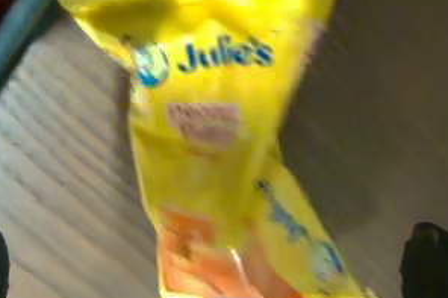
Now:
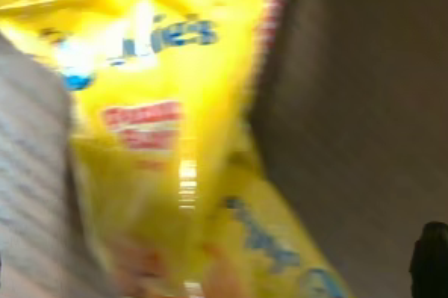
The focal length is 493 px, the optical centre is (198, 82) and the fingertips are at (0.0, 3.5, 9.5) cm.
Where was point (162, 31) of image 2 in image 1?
[226, 48]
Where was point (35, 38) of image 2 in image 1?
[118, 42]
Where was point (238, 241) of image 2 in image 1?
[264, 215]
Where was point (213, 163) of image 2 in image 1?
[256, 157]
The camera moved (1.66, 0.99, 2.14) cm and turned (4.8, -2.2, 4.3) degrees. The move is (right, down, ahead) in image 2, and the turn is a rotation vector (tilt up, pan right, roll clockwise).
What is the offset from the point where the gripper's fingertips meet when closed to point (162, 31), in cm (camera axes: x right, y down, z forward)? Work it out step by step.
Match in image 1: (226, 48)
Lens distortion: small
With the camera's turn undone = (226, 48) rotated by (-4.8, 2.2, -4.3) degrees = (244, 87)
Parallax in x = 244 - 162 = 82 px
Pixels from centre = 244 - 198 = 46 px
Depth = (focal length · move right - pixels from centre · move ahead) / parallax = (493 · 1.66 - 46 · 2.14) / 82 = (818.38 - 98.44) / 82 = 719.94 / 82 = 8.8 cm
Right of the camera = (x - centre x) · depth / focal length = (162 - 198) · 8.8 / 493 = -0.6 cm
Down from the camera = (y - centre y) · depth / focal length = (31 - 82) · 8.8 / 493 = -0.9 cm
Offset = (right, down, depth) - fingertips = (-0.6, -0.9, 8.8) - (0.0, 3.5, 9.5) = (-0.6, -4.4, -0.7) cm
Is that point where the fingertips would close? no
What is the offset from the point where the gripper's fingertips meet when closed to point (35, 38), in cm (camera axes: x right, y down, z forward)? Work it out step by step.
Match in image 1: (118, 42)
Lens distortion: small
With the camera's turn undone = (118, 42) rotated by (-4.8, 2.2, -4.3) degrees = (136, 89)
Parallax in x = 136 - 35 = 101 px
Pixels from centre = 136 - 198 = -62 px
Depth = (focal length · move right - pixels from centre · move ahead) / parallax = (493 · 1.66 - (-62) · 2.14) / 101 = (818.38 - (-132.68)) / 101 = 951.06 / 101 = 9.4 cm
Right of the camera = (x - centre x) · depth / focal length = (35 - 198) · 9.4 / 493 = -3.1 cm
Down from the camera = (y - centre y) · depth / focal length = (38 - 82) · 9.4 / 493 = -0.8 cm
Offset = (right, down, depth) - fingertips = (-3.1, -0.8, 9.4) - (0.0, 3.5, 9.5) = (-3.1, -4.3, -0.1) cm
Is that point where the fingertips would close? no
